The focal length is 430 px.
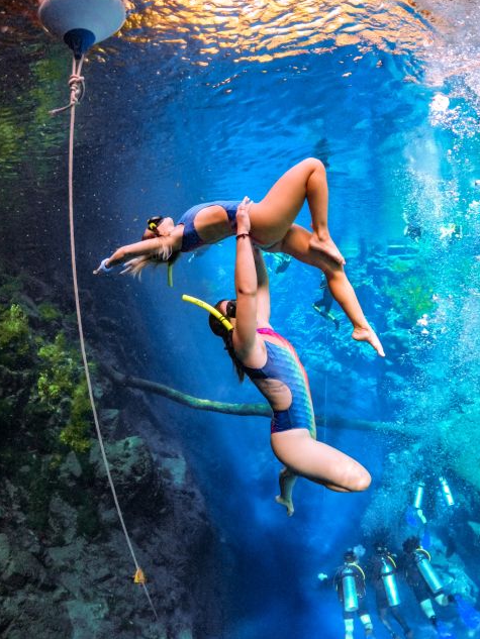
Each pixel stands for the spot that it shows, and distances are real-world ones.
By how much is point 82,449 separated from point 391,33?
10371mm

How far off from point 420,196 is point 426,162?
15.0ft

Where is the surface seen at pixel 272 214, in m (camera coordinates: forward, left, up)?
(3.01, -0.22, 0.73)

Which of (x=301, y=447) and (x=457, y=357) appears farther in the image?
(x=457, y=357)

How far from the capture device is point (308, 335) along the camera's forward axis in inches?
882

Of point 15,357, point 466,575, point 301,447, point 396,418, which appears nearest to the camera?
point 301,447

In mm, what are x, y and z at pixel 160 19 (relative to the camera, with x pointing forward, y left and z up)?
(7482, 1349, 5074)

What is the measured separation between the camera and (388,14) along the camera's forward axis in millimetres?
8506

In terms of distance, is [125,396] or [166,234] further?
[125,396]

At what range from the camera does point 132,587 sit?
7.51 metres

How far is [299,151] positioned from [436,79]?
17.4 ft

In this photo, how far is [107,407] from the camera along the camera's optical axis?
34.8 ft

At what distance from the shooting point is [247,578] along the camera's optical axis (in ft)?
35.9

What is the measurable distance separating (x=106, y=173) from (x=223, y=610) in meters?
13.0

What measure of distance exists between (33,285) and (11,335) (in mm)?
5646

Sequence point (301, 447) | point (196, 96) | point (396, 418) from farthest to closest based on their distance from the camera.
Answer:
point (396, 418)
point (196, 96)
point (301, 447)

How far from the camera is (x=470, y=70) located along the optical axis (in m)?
10.7

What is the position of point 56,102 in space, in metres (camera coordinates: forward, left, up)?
(9.20, 3.84, 4.53)

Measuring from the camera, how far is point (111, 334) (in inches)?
568

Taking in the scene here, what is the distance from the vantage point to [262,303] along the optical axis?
3.76 meters

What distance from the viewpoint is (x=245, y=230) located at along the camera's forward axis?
3051 millimetres

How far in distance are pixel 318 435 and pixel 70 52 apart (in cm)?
1451

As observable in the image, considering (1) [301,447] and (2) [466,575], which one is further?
(2) [466,575]
